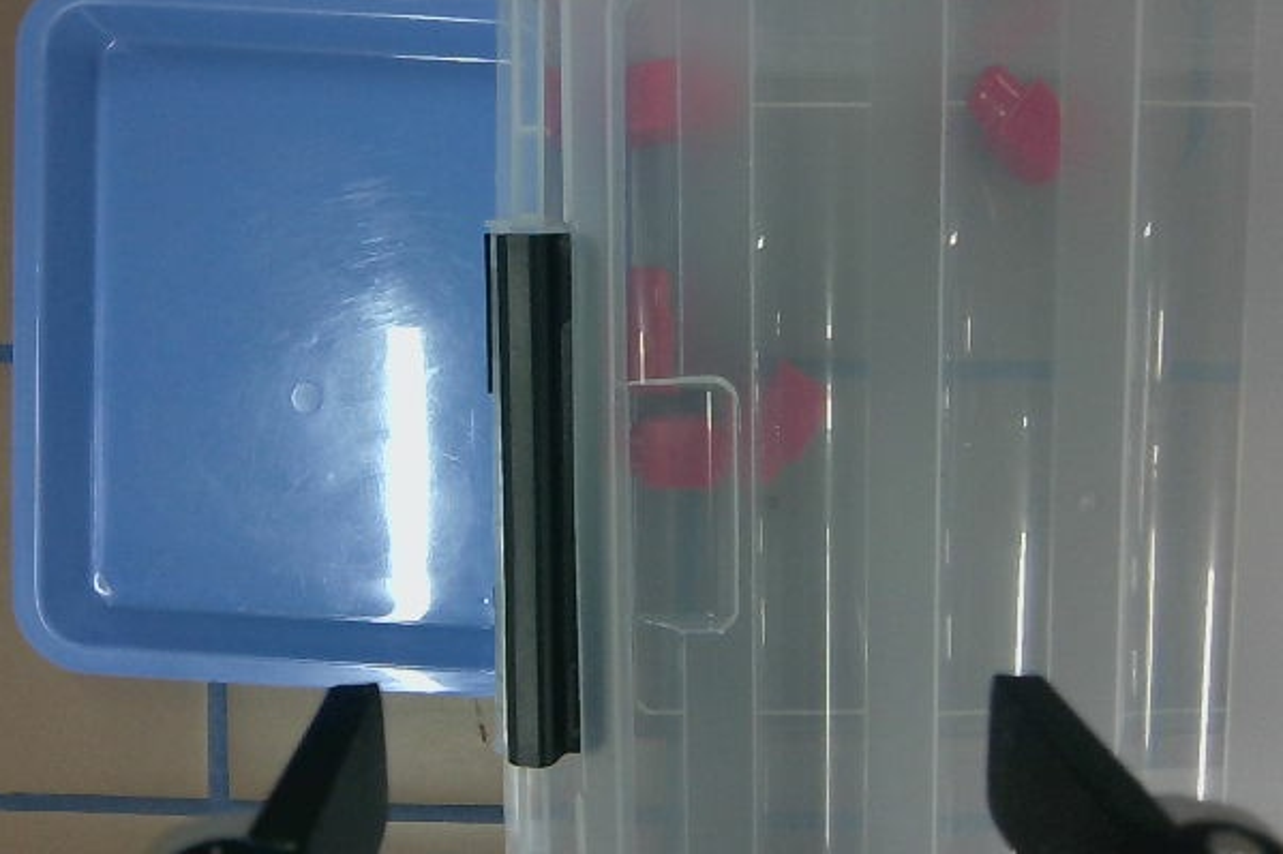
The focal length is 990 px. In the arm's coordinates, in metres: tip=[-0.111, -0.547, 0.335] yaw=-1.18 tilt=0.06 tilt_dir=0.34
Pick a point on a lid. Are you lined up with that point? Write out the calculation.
Lid: pixel (251, 448)
Going straight down, the gripper lands at: (632, 429)
Gap right in the image ≈ -0.187 m
Gap up in the image ≈ -0.006 m
Image right, in the arm's axes = (cos(yaw), sin(yaw)) = (cos(-1.18), sin(-1.18)) = (0.381, -0.925)
Image up, in the arm's axes = (-sin(yaw), cos(yaw)) = (0.925, 0.381)
Move = gap right × image right + gap up × image up = -0.187 × (0.381, -0.925) + (-0.006) × (0.925, 0.381) = (-0.077, 0.171) m
Target = tip + move = (-0.111, -0.547) + (-0.077, 0.171) = (-0.188, -0.376) m
Distance to move = √((-0.077)² + 0.171²) = 0.188 m
Lined up (within 0.02 m)? 0.188 ≥ 0.02, so no
